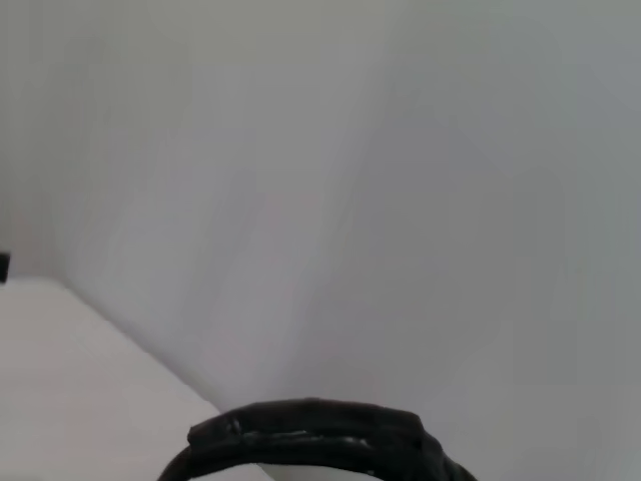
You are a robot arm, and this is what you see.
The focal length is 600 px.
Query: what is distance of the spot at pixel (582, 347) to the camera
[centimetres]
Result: Roughly 39.6 centimetres
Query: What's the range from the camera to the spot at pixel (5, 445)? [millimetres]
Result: Roughly 503 millimetres
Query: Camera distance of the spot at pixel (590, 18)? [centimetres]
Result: Roughly 38.6 centimetres
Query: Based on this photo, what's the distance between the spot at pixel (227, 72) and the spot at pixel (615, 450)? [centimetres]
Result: Roughly 47.9 centimetres
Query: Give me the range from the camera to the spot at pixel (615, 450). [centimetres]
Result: Roughly 38.4 centimetres
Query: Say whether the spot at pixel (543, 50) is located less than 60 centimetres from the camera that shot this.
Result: Yes
